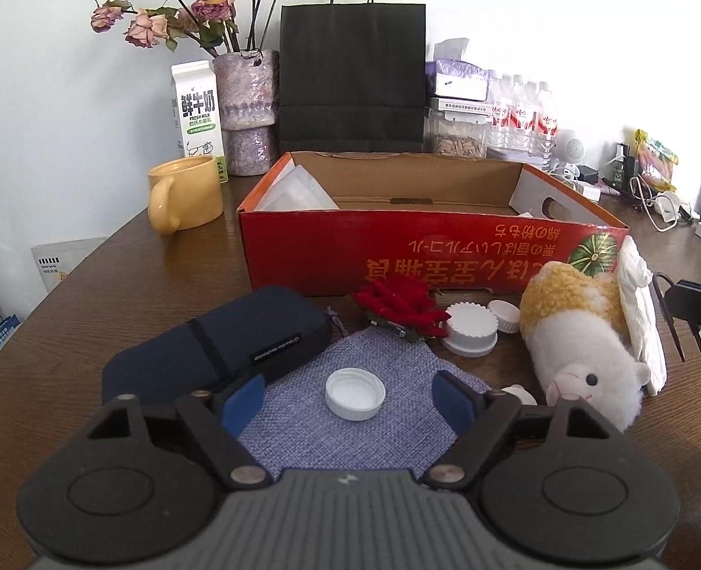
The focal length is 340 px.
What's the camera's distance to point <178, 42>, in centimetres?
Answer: Along the camera's viewing axis, point <178, 42> is 52.2 centimetres out.
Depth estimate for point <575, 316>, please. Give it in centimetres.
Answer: Point <575, 316> sits 15.7 centimetres from the camera.
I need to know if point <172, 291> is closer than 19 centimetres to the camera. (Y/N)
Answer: N
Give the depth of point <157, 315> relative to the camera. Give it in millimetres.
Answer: Point <157, 315> has a depth from the camera of 240 millimetres.
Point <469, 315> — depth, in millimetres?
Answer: The distance from the camera to point <469, 315> is 212 millimetres.
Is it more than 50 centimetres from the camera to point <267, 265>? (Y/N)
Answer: N
